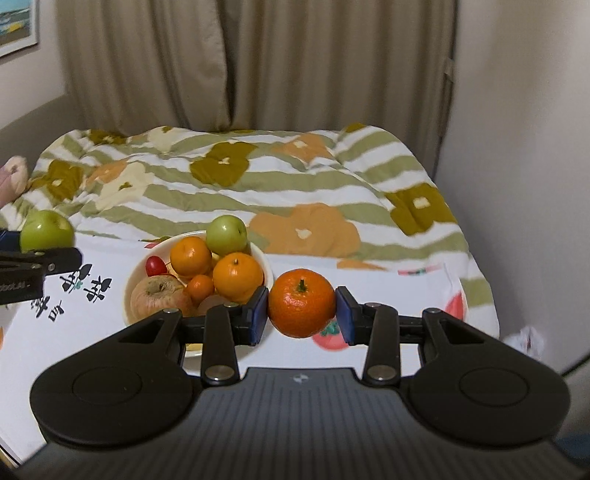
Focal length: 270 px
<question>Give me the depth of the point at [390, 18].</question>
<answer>34.1 inches.</answer>
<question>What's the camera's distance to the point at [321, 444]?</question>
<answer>1.5 inches.</answer>
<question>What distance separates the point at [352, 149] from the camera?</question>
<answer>40.4 inches.</answer>
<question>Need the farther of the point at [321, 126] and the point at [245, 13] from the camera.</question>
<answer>The point at [321, 126].</answer>
